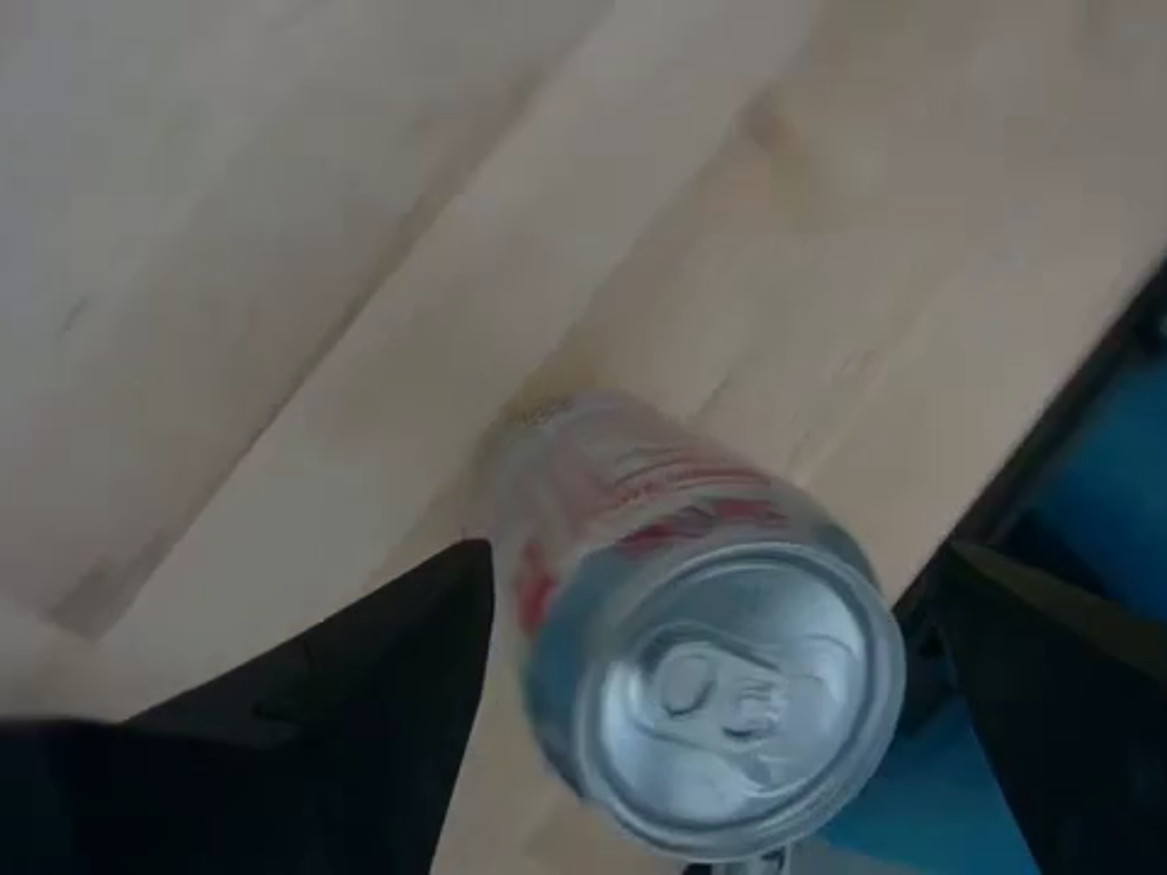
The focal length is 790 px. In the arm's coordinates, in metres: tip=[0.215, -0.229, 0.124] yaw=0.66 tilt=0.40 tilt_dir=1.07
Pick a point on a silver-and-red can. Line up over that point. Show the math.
Silver-and-red can: pixel (703, 657)
Spot straight below the gripper: (701, 559)
Gap right in the picture ≈ 0.000 m
Gap up in the picture ≈ -0.015 m
Picture right, in the arm's axes = (cos(yaw), sin(yaw)) = (cos(0.66), sin(0.66)) = (0.790, 0.613)
Picture up, in the arm's axes = (-sin(yaw), cos(yaw)) = (-0.613, 0.790)
Move = gap right * picture right + gap up * picture up = 0.000 * (0.790, 0.613) + (-0.015) * (-0.613, 0.790) = (0.009, -0.012) m
New position = tip + move = (0.215, -0.229) + (0.009, -0.012) = (0.224, -0.241) m
Length of the move = sqrt(0.009^2 + (-0.012)^2) = 0.015 m
Lined up already (within 0.02 m)? 0.015 < 0.02, so yes
